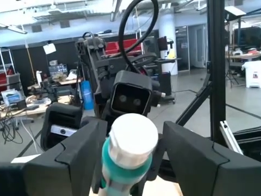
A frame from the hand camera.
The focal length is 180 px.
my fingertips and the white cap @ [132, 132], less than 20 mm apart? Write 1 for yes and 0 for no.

1

